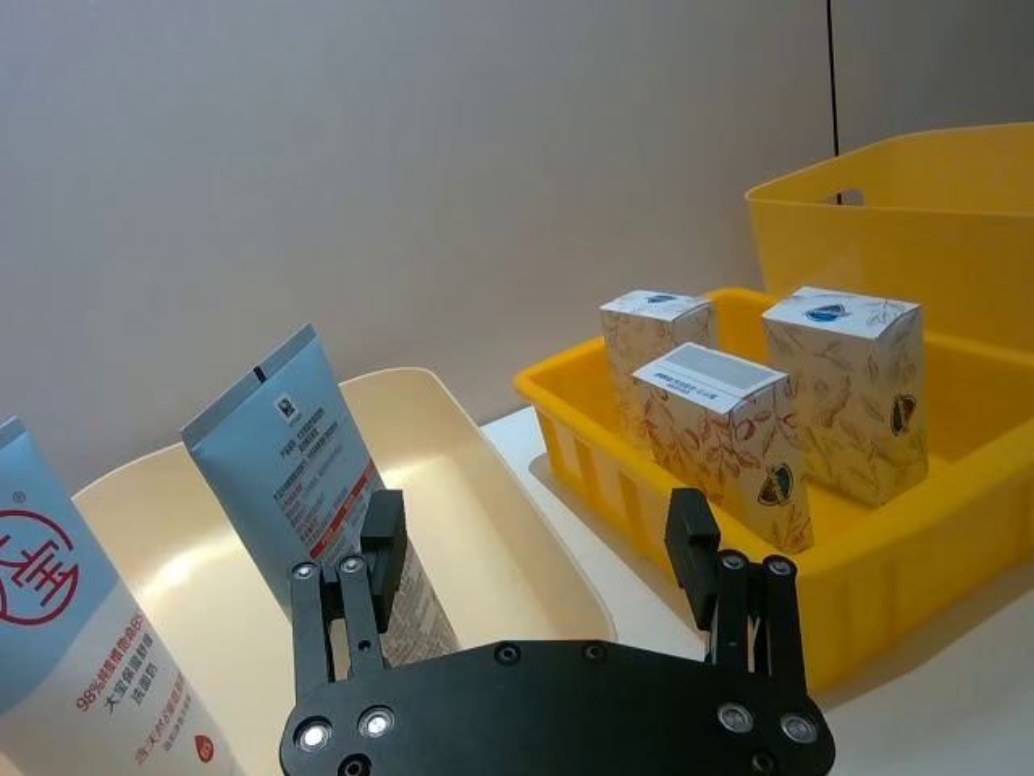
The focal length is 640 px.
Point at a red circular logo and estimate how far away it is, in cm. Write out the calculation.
Position in the image: (37, 553)
Endpoints: (39, 514), (39, 624)
Span in pixels = 624 − 514 = 110 px
True span ≈ 3.6 cm
Distance = focal length × true span / span in pixels = 640 × 3.6 / 110 = 20.9 cm
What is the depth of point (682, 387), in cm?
27.1
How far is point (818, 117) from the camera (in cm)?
55.3
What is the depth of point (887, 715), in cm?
22.9
